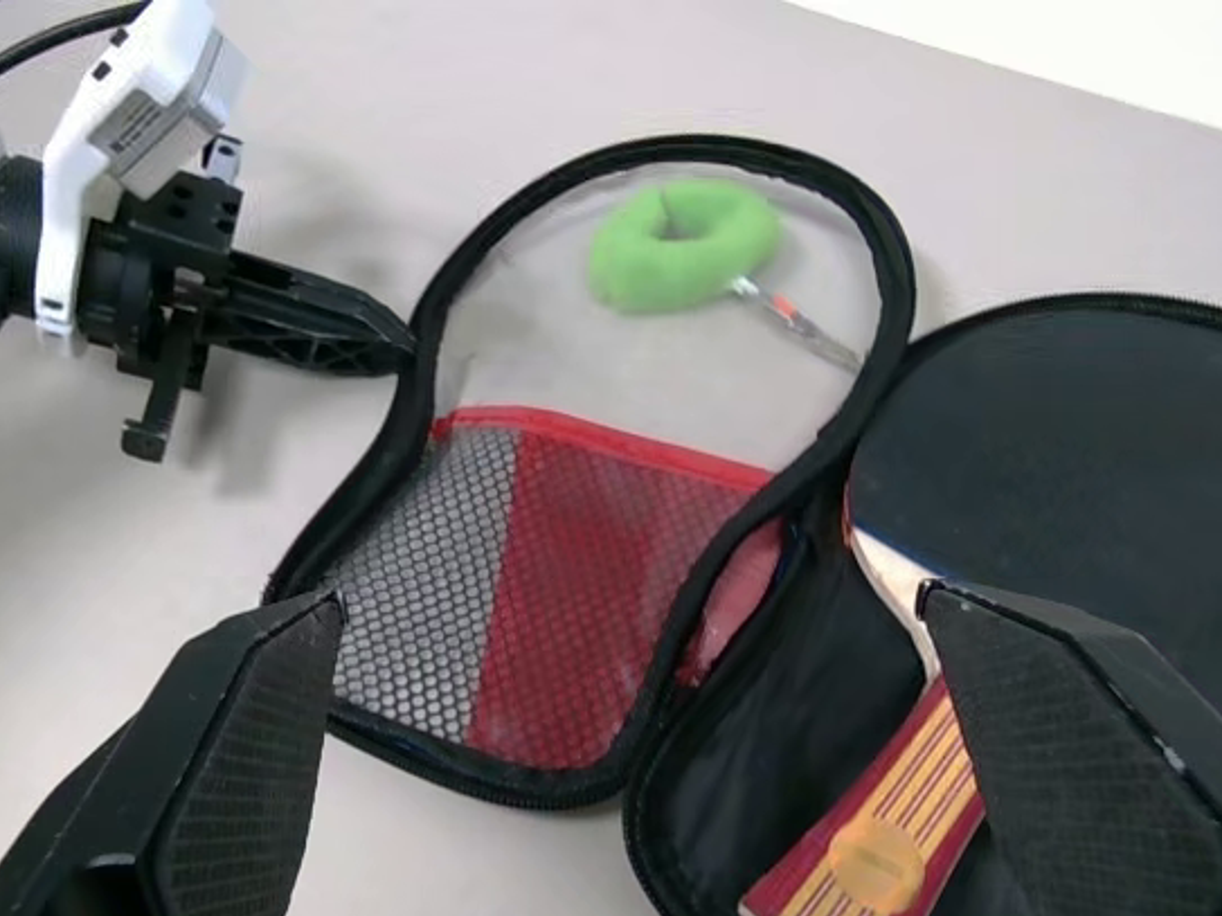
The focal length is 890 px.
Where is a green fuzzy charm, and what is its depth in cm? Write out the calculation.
Position in the image: (671, 248)
Opposite edges: (590, 270), (776, 217)
Span in pixels = √((776 − 590)² + (270 − 217)²) = 193 px
True span ≈ 7.7 cm
Depth = focal length × true span / span in pixels = 890 × 7.7 / 193 = 35.5 cm
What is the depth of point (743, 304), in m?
0.34
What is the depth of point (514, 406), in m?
0.30
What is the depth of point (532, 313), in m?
0.34
